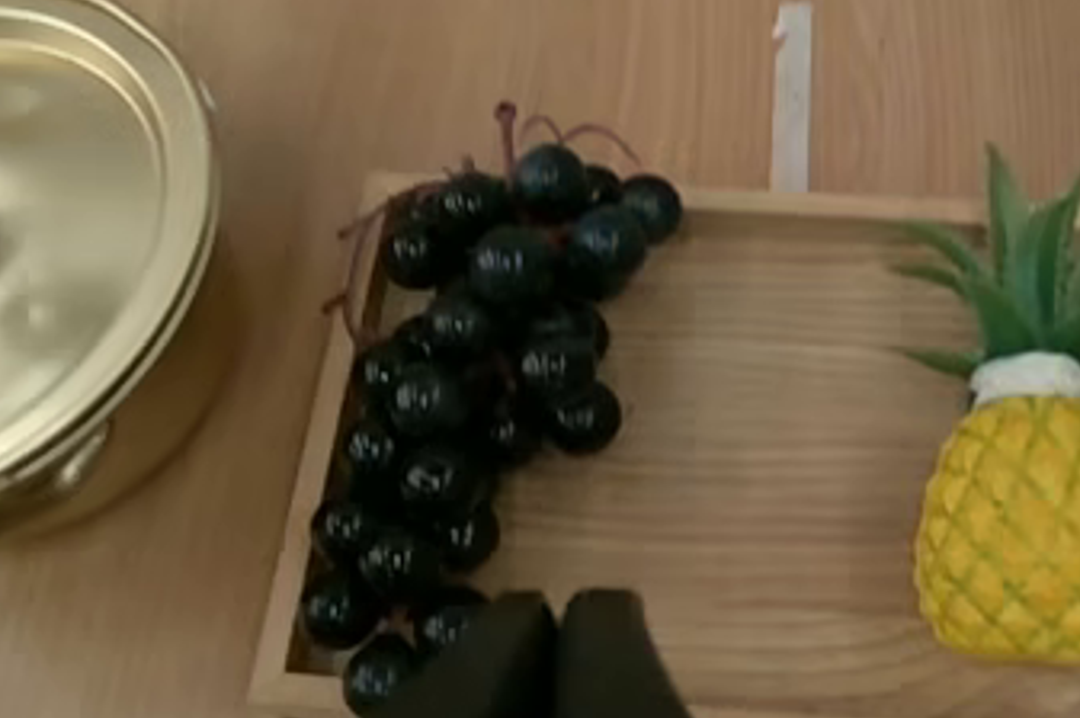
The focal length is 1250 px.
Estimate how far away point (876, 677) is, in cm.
32.5
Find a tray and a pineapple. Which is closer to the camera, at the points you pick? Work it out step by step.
Tray: pixel (754, 488), depth ≈ 35.0 cm
Pineapple: pixel (1033, 536), depth ≈ 28.2 cm
Compare the depths: 28.2 < 35.0
Closer to the camera: pineapple
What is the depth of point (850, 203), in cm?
37.2
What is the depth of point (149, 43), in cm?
34.8
